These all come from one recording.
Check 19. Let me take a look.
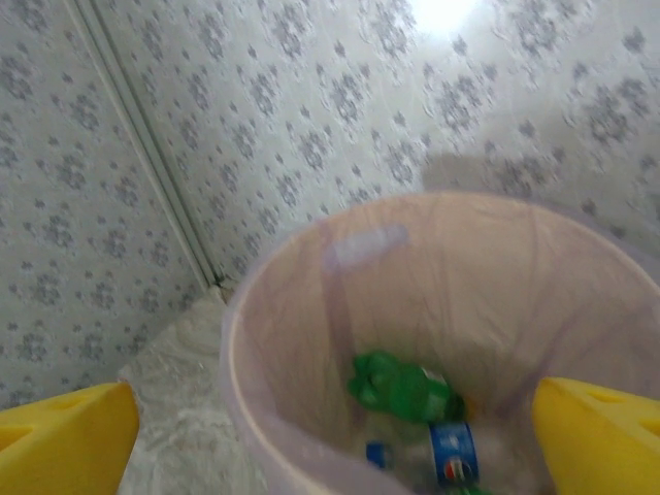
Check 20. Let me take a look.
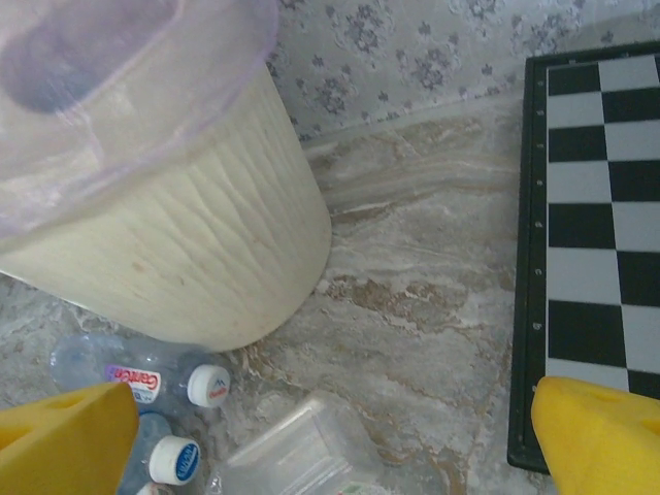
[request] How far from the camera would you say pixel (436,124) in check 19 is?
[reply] 37.3 centimeters
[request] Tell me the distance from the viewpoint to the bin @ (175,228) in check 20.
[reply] 23.4 centimeters
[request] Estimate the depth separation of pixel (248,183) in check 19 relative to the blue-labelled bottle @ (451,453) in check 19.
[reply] 20.0 centimeters
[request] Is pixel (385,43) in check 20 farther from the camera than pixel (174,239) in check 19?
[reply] No
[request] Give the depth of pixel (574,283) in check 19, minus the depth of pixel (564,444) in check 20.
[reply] 22.1 centimeters
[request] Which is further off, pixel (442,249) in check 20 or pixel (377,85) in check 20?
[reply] Pixel (377,85) in check 20
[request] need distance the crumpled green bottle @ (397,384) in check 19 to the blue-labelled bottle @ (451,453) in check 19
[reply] 8.1 centimeters
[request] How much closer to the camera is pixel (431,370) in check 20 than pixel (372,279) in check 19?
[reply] 8.5 centimeters
